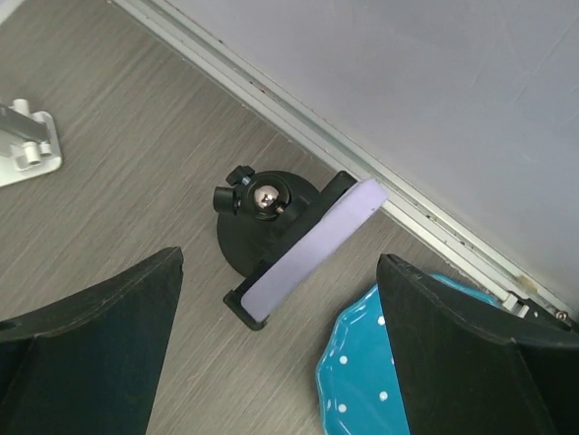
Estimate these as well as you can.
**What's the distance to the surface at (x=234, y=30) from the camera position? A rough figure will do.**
403 mm.

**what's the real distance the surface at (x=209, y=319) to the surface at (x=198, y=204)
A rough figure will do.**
113 mm.

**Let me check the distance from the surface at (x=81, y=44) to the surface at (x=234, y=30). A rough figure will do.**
172 mm.

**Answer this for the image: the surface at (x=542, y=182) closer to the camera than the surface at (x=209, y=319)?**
Yes.

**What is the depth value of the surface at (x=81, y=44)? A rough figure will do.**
416 mm.

